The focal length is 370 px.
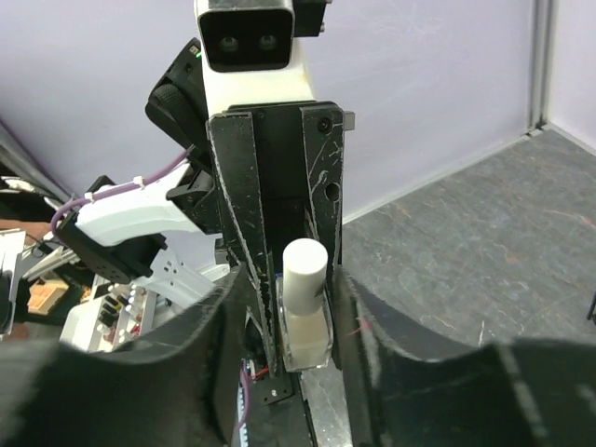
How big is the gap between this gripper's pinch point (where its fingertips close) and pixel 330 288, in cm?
2.7

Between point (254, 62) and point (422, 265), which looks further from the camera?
point (422, 265)

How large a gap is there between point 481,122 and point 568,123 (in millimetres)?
173

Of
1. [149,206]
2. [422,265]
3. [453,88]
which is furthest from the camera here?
[453,88]

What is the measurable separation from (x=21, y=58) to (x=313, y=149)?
653 millimetres

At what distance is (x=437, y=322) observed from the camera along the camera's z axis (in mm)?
643

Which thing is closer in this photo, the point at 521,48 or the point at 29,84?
the point at 29,84

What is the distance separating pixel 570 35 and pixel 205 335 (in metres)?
0.905

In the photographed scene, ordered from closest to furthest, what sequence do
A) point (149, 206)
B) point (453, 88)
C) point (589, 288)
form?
point (149, 206) < point (589, 288) < point (453, 88)

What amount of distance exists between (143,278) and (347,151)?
0.528 m

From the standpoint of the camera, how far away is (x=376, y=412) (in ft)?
0.219

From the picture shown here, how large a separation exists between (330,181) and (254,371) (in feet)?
2.033

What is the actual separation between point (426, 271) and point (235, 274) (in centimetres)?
65.2

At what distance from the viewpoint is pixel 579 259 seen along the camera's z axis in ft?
2.016

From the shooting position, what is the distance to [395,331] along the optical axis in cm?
8.2

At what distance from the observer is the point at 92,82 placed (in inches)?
24.82

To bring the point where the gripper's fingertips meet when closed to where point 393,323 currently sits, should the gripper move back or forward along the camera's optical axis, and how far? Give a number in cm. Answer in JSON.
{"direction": "back", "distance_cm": 6.1}

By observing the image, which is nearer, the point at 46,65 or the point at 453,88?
the point at 46,65

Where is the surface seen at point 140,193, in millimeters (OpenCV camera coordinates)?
(-165, -33, 384)

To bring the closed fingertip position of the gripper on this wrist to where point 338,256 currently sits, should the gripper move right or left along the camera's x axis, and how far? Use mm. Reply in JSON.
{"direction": "right", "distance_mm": 23}

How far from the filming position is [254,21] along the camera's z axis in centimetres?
16.2

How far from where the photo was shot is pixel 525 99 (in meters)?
0.842

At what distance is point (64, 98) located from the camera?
63.8 centimetres

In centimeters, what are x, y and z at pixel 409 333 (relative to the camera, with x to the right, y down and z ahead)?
(2.5, 2.4, 8.1)

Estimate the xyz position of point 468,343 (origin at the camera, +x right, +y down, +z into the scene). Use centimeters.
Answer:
(28.7, 19.8, 60.1)

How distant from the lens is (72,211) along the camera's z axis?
439 millimetres

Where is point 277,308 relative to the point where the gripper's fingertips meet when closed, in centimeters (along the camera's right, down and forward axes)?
(-0.7, 1.7, 1.5)
